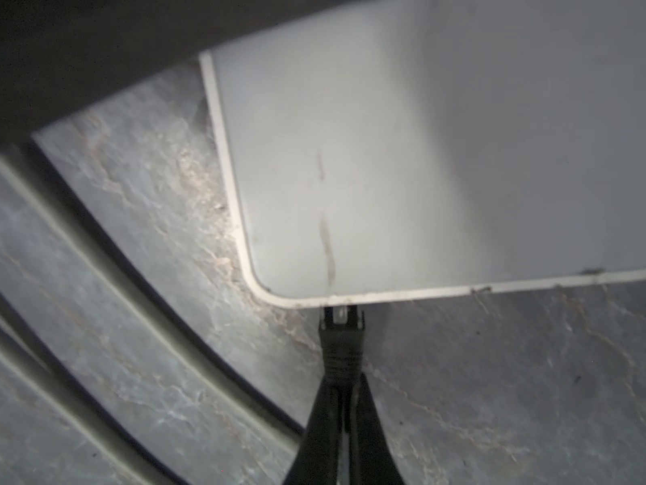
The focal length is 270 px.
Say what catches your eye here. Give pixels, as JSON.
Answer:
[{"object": "white switch", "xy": [451, 168]}, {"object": "black plug", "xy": [340, 336]}]

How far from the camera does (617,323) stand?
0.275 ft

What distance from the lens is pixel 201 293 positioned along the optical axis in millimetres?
94

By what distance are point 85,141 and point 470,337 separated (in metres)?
0.13

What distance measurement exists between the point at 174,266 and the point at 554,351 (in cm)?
13.0

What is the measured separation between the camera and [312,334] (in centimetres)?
9.5

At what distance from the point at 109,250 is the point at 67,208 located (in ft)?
0.05

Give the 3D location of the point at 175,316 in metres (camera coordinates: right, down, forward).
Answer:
(-0.050, 0.023, 0.098)

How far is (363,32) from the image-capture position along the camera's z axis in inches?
2.46

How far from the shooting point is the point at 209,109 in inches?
3.03

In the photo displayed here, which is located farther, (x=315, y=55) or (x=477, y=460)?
(x=477, y=460)

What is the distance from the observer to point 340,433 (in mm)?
74

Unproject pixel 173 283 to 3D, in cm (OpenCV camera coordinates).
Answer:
(-4.9, 1.3, 9.4)

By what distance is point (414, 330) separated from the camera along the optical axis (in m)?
0.09

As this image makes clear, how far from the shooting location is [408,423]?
0.336ft

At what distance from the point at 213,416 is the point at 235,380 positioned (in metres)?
0.02

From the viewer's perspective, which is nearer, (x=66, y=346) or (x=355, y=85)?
(x=355, y=85)

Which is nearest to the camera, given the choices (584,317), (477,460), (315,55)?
(315,55)
